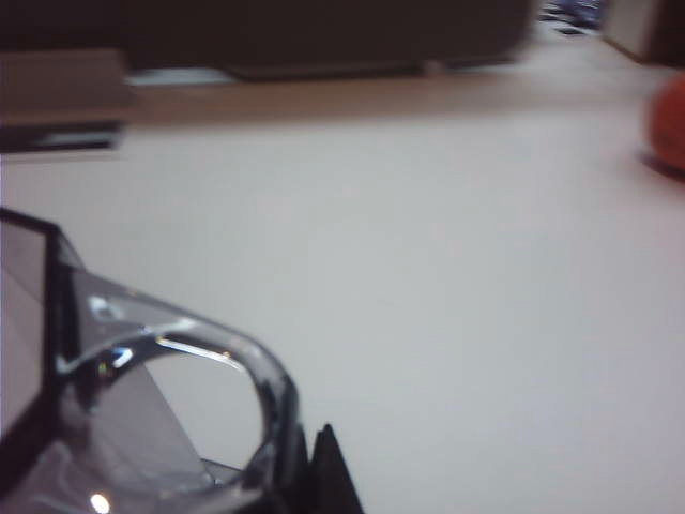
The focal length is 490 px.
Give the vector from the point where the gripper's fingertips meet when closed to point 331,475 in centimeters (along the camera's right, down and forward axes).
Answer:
(0.6, -0.1, -1.5)

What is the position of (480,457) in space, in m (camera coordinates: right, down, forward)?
(0.058, 0.089, 0.215)

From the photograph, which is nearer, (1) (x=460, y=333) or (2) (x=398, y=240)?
(1) (x=460, y=333)

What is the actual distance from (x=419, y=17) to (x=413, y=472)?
1.453 feet

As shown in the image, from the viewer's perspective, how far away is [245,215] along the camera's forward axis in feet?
1.154

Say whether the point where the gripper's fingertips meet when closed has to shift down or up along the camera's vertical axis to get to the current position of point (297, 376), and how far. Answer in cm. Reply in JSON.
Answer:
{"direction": "down", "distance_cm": 2.4}

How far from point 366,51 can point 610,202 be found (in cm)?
29.1

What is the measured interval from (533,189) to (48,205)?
365mm

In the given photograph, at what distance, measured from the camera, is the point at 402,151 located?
1.384ft

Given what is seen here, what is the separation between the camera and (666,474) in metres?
0.208

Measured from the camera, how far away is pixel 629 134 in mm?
447

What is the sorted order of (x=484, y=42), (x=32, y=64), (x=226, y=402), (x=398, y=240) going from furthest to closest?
1. (x=484, y=42)
2. (x=32, y=64)
3. (x=398, y=240)
4. (x=226, y=402)

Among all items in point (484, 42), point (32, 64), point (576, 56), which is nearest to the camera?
point (32, 64)

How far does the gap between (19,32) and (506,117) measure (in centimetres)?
47.2

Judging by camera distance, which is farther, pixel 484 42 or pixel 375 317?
pixel 484 42

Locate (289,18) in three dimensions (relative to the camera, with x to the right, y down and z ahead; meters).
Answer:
(-0.058, -0.233, 0.483)

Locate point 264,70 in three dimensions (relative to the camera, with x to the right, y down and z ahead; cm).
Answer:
(-8.9, -19.8, 52.1)

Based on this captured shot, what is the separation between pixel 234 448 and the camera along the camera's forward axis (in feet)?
0.717

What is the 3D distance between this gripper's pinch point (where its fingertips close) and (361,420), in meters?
0.139

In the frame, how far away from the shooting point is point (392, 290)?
0.293 m

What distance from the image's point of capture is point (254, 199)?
1.201ft

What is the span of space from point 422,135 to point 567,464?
308 millimetres

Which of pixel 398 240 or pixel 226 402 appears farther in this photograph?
pixel 398 240

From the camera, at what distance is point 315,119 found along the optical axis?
0.470m

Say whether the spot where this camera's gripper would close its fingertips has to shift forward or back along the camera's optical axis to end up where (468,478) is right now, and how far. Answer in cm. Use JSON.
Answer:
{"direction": "forward", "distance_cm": 11.2}

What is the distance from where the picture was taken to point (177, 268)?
1.012ft

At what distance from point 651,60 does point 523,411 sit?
555 millimetres
